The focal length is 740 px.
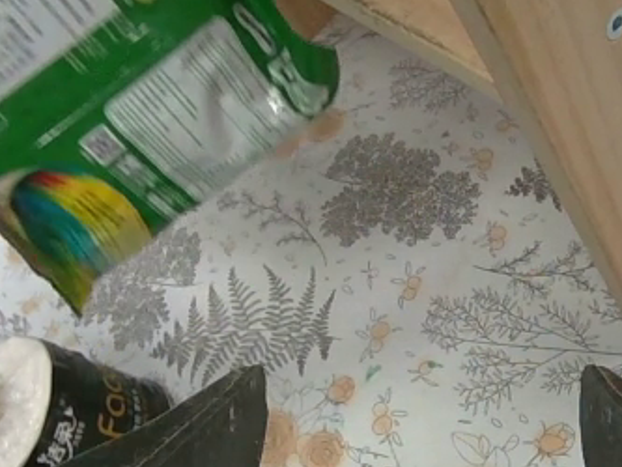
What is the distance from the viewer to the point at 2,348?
0.47m

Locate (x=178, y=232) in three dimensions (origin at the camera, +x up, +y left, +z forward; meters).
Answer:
(0.000, 0.103, 0.605)

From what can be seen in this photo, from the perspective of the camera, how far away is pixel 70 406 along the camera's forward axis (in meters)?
0.44

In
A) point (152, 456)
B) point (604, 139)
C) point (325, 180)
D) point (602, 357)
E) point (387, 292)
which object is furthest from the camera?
point (325, 180)

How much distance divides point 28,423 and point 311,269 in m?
0.19

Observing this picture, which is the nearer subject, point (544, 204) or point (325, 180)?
point (544, 204)

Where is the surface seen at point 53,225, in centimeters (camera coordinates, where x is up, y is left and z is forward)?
(0.3, 9.9, 30.4)

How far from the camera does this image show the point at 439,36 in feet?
0.76

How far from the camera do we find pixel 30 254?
12.22 inches

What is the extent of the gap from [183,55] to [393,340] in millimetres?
229

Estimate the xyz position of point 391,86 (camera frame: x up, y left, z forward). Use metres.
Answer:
(0.108, -0.060, 0.549)

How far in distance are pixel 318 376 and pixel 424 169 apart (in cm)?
15.5

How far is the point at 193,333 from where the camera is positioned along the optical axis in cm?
54.4

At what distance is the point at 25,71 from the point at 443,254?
10.33 inches

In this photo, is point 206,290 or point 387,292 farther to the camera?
point 206,290

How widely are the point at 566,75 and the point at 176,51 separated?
5.95 inches

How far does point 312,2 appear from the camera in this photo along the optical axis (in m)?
0.61

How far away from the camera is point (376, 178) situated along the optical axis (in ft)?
1.69

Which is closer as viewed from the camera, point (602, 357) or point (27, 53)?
point (27, 53)

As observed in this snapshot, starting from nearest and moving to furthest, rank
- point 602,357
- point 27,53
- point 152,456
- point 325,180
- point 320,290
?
point 152,456 < point 27,53 < point 602,357 < point 320,290 < point 325,180

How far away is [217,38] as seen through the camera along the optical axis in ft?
0.94

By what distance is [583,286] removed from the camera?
0.39 m

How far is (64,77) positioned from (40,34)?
16 millimetres
